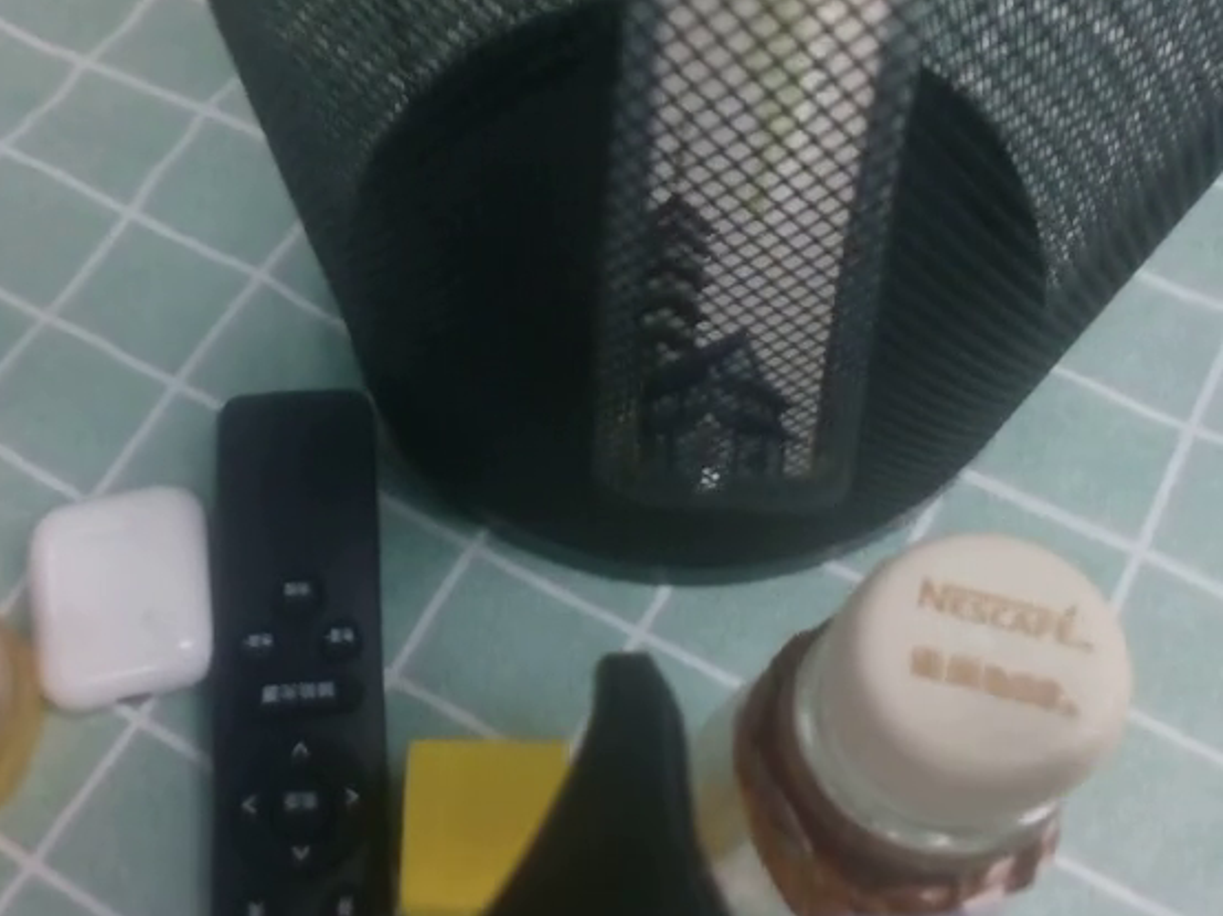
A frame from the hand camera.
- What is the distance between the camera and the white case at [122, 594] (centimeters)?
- Roughly 33.0 centimeters.
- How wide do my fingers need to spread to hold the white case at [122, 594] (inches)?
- 1.7 inches
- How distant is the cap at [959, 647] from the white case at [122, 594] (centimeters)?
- I get 22.8 centimeters.
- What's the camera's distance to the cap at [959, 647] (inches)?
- Roughly 6.1 inches from the viewpoint.
